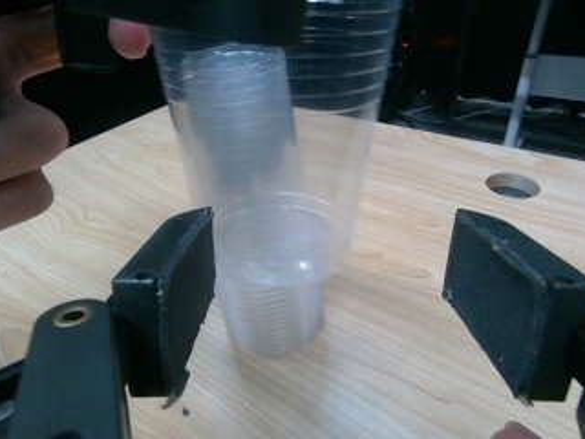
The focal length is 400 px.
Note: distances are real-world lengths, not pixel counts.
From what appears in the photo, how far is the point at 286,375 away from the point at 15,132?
198mm

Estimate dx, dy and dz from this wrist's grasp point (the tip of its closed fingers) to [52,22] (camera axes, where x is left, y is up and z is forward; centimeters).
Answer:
(9.3, 7.5, 2.6)

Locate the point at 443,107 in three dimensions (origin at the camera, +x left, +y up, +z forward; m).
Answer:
(-0.698, 0.521, 1.833)

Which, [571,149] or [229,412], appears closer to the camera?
[229,412]

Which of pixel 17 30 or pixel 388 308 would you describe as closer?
pixel 17 30

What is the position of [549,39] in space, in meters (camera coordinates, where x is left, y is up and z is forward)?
(-0.949, 0.666, 1.456)

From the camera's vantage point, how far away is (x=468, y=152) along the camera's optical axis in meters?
0.465

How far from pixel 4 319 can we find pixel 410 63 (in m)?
2.022

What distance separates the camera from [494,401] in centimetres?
22.7

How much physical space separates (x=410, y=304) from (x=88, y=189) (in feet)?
1.264

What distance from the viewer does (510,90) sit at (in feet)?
6.385

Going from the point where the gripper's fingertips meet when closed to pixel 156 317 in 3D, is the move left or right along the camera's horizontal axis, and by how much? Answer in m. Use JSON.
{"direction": "left", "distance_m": 0.033}

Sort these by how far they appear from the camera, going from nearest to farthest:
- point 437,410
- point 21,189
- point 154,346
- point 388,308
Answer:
point 154,346 → point 21,189 → point 437,410 → point 388,308

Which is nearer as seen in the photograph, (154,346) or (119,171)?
(154,346)

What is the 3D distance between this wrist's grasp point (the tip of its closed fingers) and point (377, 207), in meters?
0.291

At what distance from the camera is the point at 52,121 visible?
0.132 m

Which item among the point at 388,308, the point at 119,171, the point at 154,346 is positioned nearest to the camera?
the point at 154,346

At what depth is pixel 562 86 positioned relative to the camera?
144.8cm

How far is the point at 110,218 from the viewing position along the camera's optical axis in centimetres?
41.4

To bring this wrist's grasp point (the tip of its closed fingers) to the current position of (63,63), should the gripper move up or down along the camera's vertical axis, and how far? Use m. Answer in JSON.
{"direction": "up", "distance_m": 0.062}

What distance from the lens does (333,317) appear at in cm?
28.7

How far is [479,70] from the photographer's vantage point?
1.969m

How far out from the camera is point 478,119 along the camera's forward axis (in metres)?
1.918

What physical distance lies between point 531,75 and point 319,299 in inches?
62.95

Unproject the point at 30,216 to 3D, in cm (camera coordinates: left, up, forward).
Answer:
(9.5, 0.1, 14.2)

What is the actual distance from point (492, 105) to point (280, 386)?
2.119m

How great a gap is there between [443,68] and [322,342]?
5.853ft
